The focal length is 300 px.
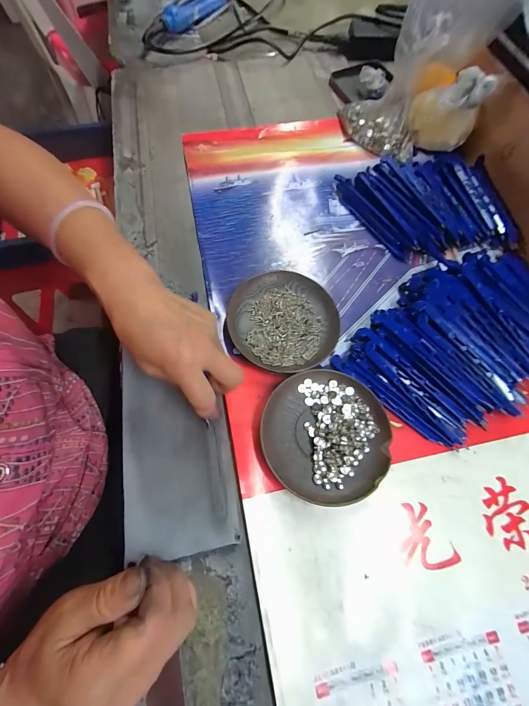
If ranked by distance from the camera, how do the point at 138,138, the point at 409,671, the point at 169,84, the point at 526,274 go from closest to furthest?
the point at 409,671 → the point at 526,274 → the point at 138,138 → the point at 169,84

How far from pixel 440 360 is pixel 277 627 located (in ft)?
0.873

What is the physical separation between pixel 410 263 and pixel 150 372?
12.96 inches

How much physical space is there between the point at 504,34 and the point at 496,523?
0.534 metres

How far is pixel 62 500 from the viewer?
303mm

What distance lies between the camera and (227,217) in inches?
14.93

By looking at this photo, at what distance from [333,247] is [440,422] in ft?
0.757

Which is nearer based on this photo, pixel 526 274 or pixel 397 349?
pixel 397 349

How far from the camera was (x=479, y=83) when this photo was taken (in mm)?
347

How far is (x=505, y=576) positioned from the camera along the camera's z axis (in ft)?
0.830

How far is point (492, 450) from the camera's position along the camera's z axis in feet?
0.954

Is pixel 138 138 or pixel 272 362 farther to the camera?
pixel 138 138

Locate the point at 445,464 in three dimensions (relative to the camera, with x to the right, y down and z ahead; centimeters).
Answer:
(16.7, 10.3, 28.3)

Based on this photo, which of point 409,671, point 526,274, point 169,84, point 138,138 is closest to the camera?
point 409,671

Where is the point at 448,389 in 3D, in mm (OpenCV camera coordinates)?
(176, 34, 292)

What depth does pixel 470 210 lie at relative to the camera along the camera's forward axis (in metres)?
0.371

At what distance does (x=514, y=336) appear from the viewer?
30.2cm

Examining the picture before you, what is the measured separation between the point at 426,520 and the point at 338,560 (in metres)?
0.084

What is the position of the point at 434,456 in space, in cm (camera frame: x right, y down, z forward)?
(15.8, 9.6, 28.5)

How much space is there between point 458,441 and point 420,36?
479mm

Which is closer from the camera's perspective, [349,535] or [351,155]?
[349,535]

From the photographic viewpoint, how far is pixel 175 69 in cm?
50.5

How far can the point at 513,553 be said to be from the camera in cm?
25.9
